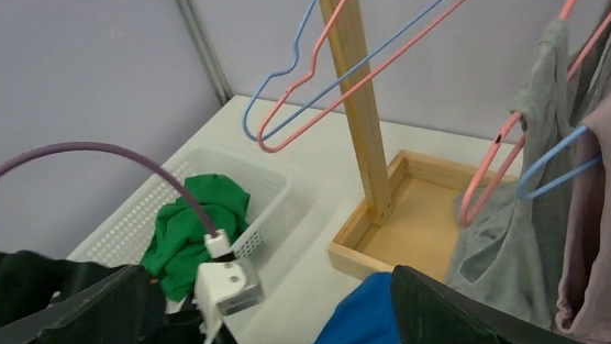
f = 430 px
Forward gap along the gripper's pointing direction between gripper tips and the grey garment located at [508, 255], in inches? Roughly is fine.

Approx. 5 inches.

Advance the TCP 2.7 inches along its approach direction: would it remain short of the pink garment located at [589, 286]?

Yep.

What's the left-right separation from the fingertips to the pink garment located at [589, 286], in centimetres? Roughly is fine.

Right: 25 centimetres.

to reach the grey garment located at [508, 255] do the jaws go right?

Yep.

